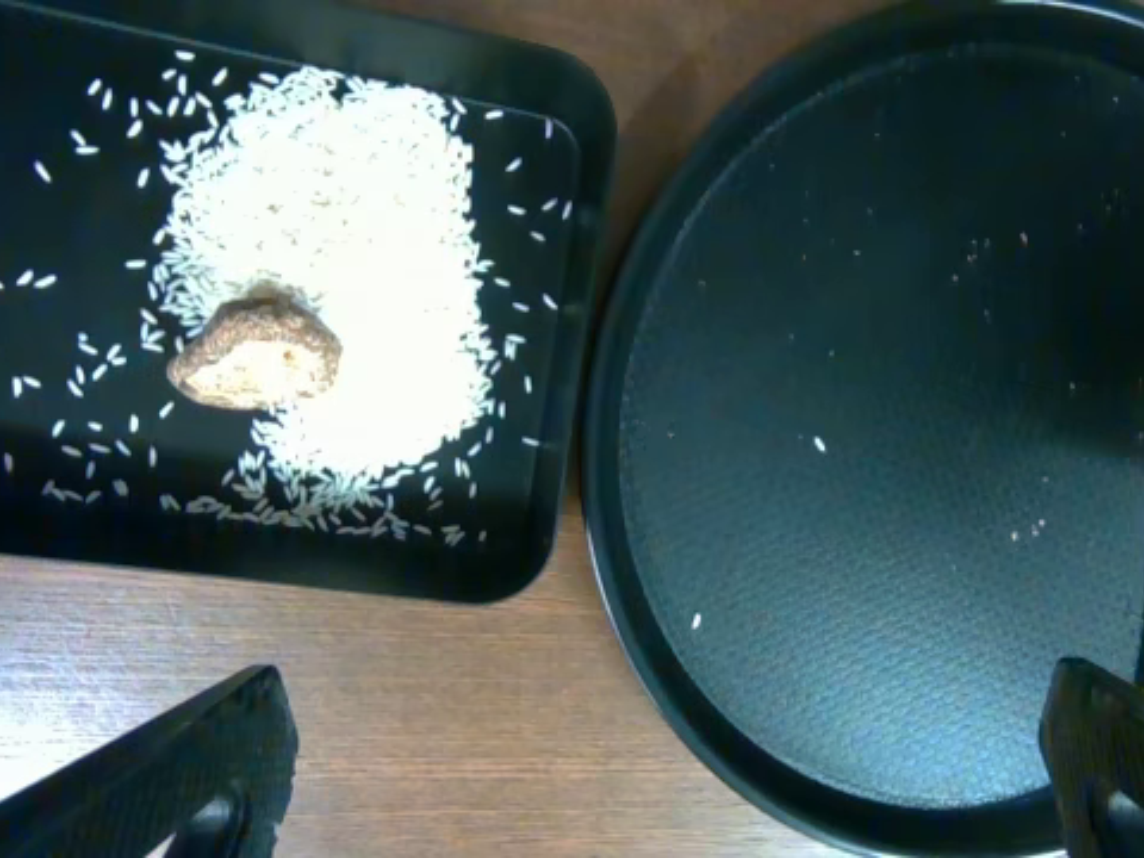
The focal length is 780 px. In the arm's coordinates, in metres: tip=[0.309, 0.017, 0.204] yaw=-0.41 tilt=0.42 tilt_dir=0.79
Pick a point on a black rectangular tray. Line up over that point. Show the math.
Black rectangular tray: at (8, 58)
Going straight down, the gripper lands at: (589, 486)
Error right in the picture ≈ -0.196 m
Error up in the picture ≈ 0.147 m
Picture right, in the arm's axes = (cos(yaw), sin(yaw)) = (cos(-0.41), sin(-0.41)) = (0.917, -0.399)
Picture up, in the arm's axes = (-sin(yaw), cos(yaw)) = (0.399, 0.917)
Move = error right · picture right + error up · picture up = -0.196 · (0.917, -0.399) + 0.147 · (0.399, 0.917) = (-0.121, 0.213) m
Goal = tip + move = (0.309, 0.017) + (-0.121, 0.213) = (0.188, 0.230) m
Distance to move = √((-0.121)² + 0.213²) = 0.245 m
Lined up before the move (within 0.02 m)? 0.245 ≥ 0.02, so no
